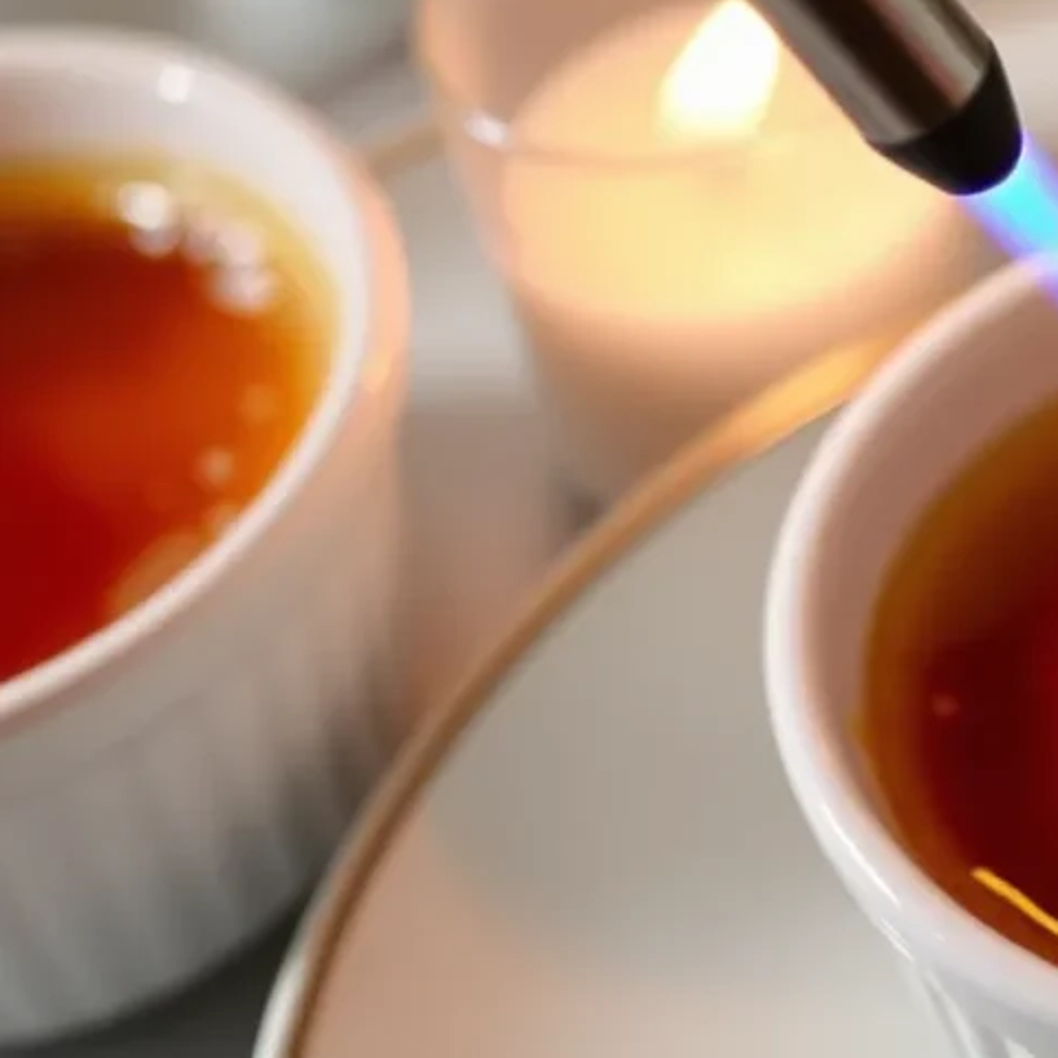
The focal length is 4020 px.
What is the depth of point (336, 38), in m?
0.459
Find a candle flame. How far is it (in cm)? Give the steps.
Pixel: (721, 76)
Edges: (686, 137), (757, 12)
Size in the image = √((757 - 686)² + (137 - 12)²) = 144 px
Real size ≈ 1.5 cm
Depth = focal length × real size / size in the image = 4020 × 1.5 / 144 = 41.9 cm
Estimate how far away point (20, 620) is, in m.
0.354
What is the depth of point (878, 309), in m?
0.393
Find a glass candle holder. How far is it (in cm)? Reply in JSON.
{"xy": [664, 168], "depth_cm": 38.0}
